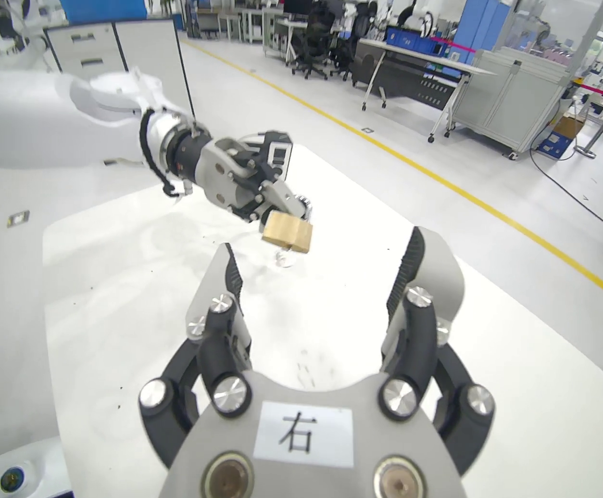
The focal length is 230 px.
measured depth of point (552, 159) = 225.1 centimetres.
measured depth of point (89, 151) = 22.6 centimetres.
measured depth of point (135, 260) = 38.2 centimetres.
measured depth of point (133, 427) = 24.4 centimetres.
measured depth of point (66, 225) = 42.8 centimetres.
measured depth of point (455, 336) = 31.3 centimetres.
